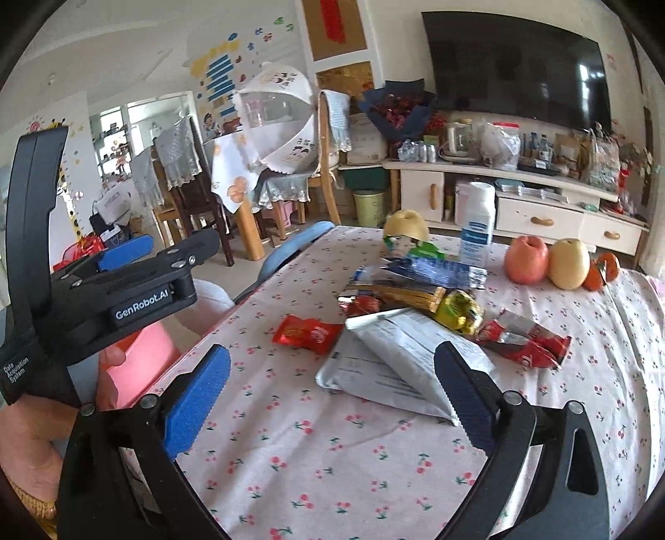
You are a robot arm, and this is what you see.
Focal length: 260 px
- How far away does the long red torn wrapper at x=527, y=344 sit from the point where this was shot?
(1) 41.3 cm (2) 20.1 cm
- (2)
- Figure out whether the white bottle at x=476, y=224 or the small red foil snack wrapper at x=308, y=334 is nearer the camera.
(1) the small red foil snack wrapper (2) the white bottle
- (1)
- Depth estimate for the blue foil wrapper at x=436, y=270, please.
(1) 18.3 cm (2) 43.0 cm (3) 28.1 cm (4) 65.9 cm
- (3)
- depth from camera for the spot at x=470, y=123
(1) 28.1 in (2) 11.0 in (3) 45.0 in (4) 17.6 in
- (3)
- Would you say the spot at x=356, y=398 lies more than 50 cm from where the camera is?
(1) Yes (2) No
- (2)
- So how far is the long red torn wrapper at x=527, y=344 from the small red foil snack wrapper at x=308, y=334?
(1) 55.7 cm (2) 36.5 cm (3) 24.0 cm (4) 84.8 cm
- (3)
